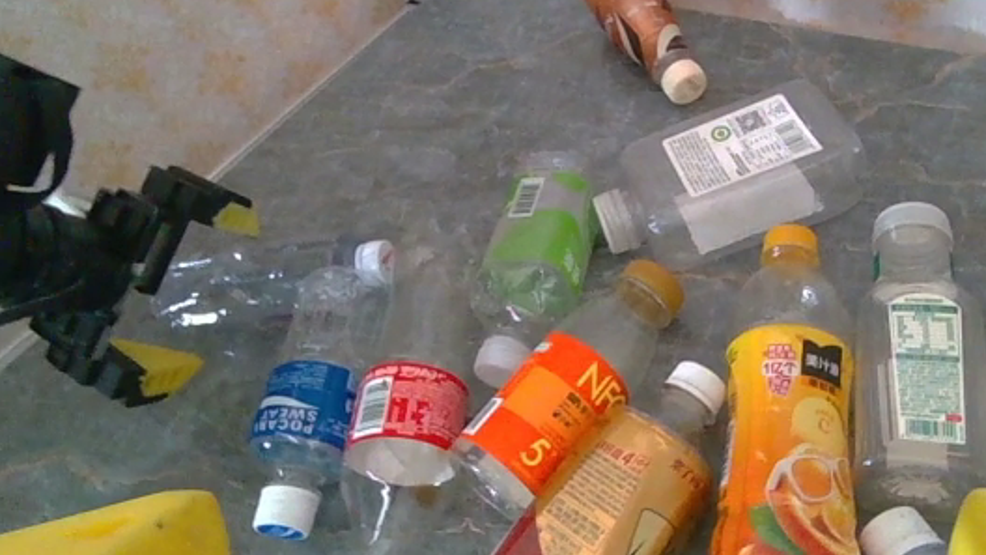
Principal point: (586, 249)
Q1. Relative to the camera, where is the white-labelled bottle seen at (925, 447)? Axes are x right, y down, z forward; units are cm.
A1. (14.2, 8.3, 30.5)

Q2. Roughly where is the blue-and-white label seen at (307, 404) relative to the camera, in cm? Use x right, y down, z forward for the axes and give x, y, z.
A2. (-15.5, 8.6, 40.4)

